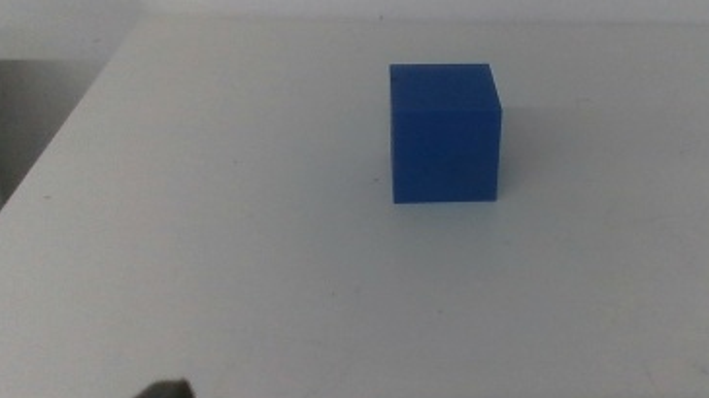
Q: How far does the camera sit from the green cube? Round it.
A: not found
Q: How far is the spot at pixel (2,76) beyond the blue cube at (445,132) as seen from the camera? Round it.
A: 28 cm
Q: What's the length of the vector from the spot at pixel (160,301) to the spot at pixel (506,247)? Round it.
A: 15 cm
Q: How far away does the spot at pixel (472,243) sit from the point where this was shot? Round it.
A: 40 cm
